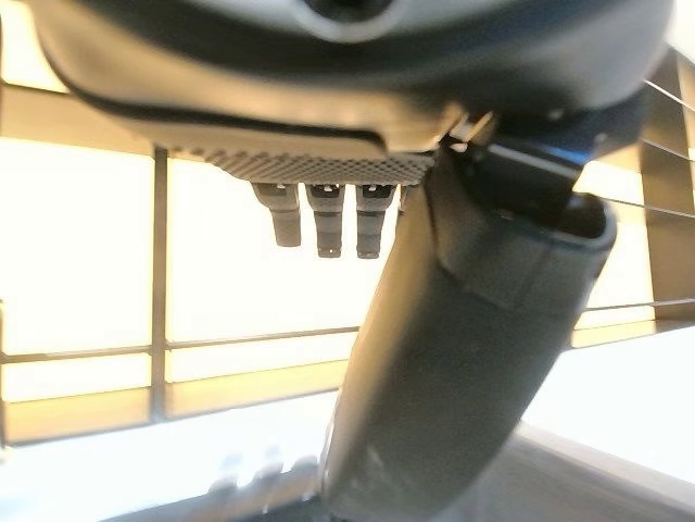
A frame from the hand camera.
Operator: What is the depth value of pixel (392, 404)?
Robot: The depth is 7.2 centimeters.
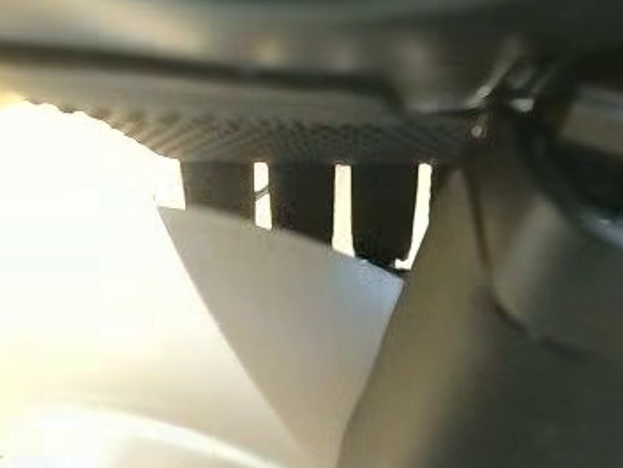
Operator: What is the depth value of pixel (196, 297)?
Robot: The depth is 10.4 centimeters.
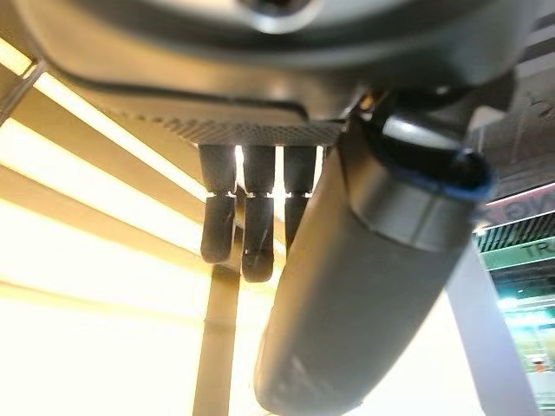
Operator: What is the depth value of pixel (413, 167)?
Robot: The depth is 5.4 centimeters.
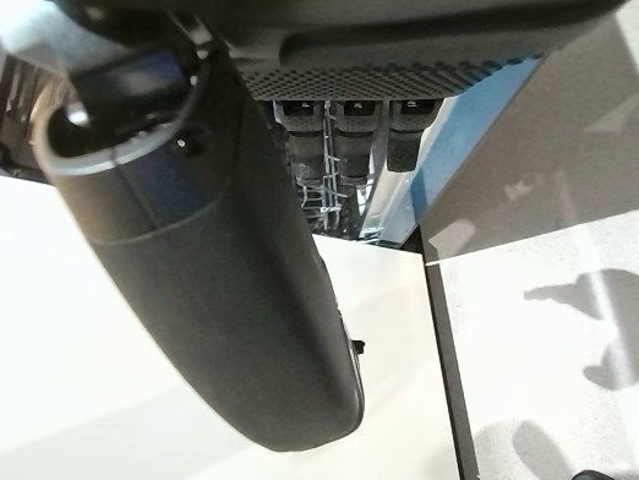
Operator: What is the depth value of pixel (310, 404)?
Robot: The depth is 8.2 centimeters.
